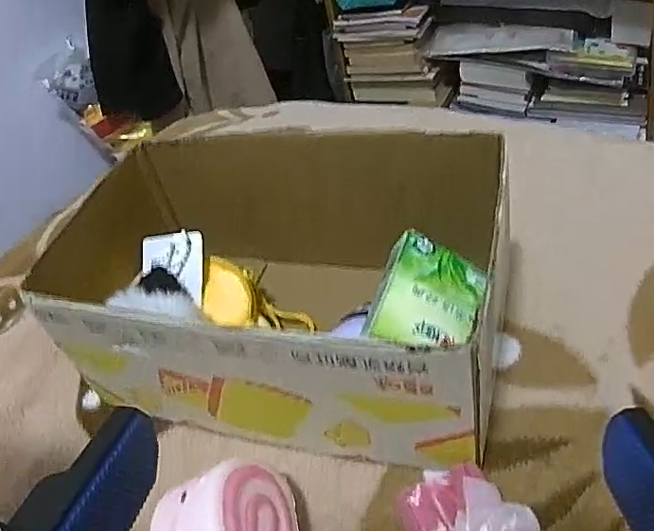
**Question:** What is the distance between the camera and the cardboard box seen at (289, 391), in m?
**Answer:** 0.262

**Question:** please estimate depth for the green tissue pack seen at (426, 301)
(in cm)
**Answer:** 26.2

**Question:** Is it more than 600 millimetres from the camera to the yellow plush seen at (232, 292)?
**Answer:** No

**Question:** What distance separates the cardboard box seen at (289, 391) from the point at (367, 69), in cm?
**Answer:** 106.2

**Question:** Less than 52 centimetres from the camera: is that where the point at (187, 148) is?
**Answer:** Yes

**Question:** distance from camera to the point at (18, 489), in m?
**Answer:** 0.324

